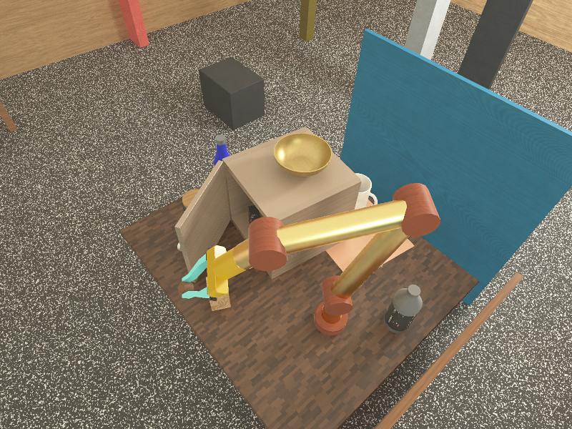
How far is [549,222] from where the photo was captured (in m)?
2.127

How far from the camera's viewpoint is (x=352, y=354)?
102.6 centimetres

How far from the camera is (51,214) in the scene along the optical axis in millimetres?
2053

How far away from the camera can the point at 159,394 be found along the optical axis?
152.0 centimetres

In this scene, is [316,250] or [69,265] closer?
[316,250]

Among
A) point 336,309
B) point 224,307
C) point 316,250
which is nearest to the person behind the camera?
point 336,309

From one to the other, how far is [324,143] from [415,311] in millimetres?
495

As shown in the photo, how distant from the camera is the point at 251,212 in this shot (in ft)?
3.871

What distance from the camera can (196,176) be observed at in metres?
2.260

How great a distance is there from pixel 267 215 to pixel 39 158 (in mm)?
1963

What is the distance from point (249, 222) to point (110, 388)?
90.8 centimetres

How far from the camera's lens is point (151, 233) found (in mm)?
1249

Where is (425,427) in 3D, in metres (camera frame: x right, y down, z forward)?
(0.518, 0.792, 1.476)

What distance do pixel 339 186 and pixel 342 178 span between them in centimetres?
3.2

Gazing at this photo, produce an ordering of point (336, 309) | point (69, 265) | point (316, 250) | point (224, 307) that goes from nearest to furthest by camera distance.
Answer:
point (336, 309) < point (224, 307) < point (316, 250) < point (69, 265)

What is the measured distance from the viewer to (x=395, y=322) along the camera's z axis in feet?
3.370

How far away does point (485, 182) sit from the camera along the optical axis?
1.412m

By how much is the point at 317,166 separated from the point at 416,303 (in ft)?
1.424

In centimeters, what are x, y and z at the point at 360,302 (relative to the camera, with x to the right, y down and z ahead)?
(20.9, 24.8, 112.1)

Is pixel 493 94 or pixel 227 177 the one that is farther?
pixel 493 94

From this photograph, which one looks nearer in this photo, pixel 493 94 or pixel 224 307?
pixel 224 307

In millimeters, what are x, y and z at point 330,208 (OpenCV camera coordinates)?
(120, -16, 1063)

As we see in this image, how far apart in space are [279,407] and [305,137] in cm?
69.5
